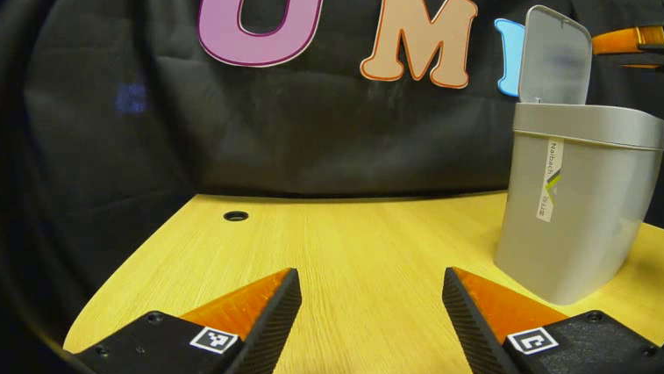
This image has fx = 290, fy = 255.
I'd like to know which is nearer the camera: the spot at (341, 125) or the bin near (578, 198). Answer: The bin near (578, 198) is the nearer one.
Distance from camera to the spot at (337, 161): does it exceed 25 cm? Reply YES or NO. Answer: YES
